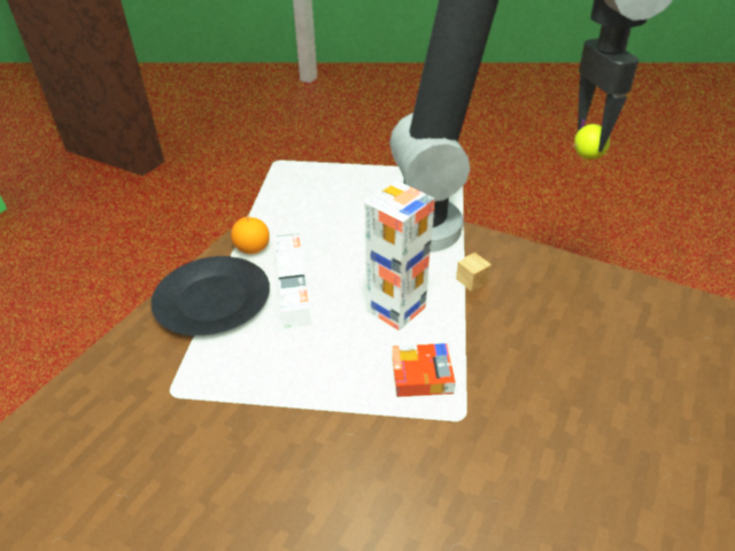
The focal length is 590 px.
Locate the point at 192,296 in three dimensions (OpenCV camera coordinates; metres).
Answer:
(-0.286, 0.035, 0.962)

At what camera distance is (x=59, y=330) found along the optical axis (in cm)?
209.1

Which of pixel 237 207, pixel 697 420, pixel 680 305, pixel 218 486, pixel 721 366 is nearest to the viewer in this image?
pixel 218 486

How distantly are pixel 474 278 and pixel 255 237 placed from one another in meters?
0.378

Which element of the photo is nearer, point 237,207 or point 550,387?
point 550,387

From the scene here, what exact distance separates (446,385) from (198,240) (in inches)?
74.35

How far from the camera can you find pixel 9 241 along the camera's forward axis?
97.61 inches

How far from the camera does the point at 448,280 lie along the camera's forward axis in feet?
3.249

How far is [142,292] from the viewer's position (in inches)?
87.99

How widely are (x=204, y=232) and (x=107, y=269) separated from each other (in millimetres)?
411

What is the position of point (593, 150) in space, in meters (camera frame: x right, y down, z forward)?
(0.395, -0.218, 1.019)

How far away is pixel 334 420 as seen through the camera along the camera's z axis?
783 mm

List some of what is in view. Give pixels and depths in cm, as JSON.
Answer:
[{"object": "block", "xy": [472, 271], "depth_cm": 94.7}, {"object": "box", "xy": [397, 254], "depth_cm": 80.6}, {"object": "plate", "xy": [210, 295], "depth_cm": 96.3}]

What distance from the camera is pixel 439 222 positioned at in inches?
41.09

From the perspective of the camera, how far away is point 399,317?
2.893 ft

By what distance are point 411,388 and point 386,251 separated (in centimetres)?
19.2

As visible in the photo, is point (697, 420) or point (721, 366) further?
point (721, 366)

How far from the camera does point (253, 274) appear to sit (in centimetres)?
98.9
